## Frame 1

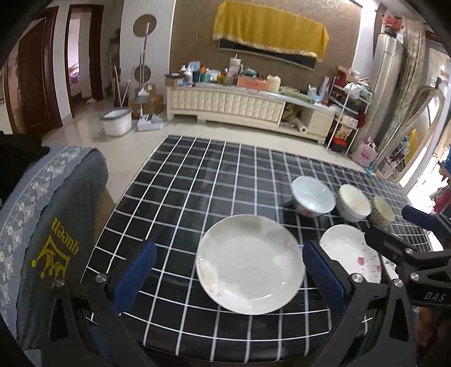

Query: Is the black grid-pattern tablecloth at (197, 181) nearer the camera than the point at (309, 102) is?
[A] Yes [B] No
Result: A
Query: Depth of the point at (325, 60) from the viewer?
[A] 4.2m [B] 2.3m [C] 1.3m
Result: C
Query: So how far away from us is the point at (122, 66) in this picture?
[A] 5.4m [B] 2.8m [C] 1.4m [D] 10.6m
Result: C
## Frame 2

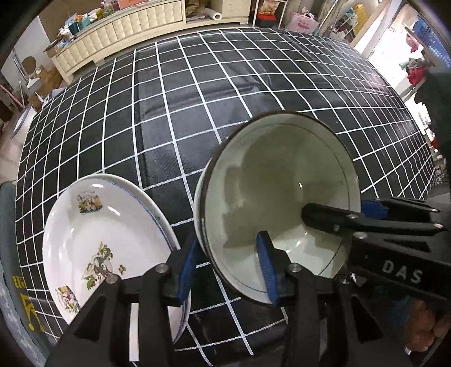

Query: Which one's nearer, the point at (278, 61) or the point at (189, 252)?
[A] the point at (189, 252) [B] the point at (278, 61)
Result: A
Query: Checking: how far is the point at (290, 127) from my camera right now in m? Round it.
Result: 0.1m
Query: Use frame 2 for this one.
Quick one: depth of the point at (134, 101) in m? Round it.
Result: 0.2m
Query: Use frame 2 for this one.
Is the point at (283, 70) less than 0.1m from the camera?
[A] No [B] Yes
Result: A
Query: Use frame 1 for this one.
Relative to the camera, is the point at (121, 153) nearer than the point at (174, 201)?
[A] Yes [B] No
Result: B
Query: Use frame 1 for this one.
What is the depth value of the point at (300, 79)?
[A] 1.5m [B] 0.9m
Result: A
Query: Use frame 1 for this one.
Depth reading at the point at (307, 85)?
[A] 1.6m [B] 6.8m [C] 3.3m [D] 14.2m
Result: A
